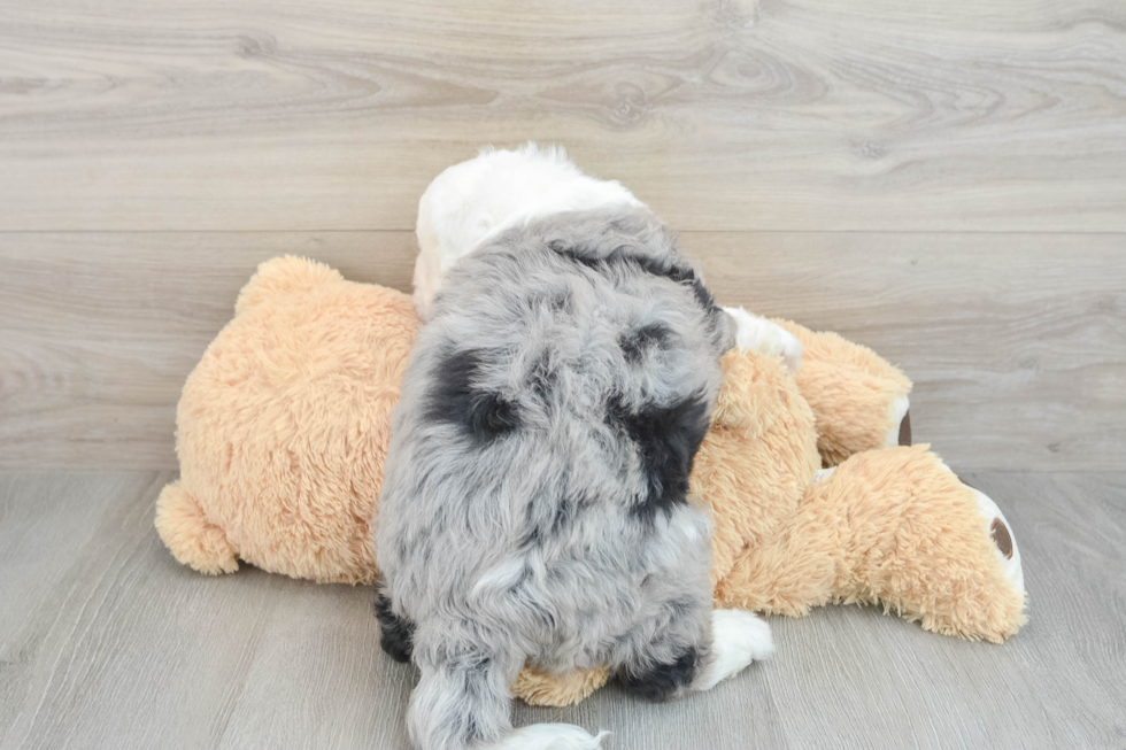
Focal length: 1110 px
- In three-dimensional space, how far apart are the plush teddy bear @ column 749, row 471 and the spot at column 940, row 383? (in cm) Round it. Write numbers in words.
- Twenty-three centimetres.
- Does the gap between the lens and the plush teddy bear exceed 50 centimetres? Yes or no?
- Yes.
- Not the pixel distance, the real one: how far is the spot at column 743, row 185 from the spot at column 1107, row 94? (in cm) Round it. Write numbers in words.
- Twenty-five centimetres.
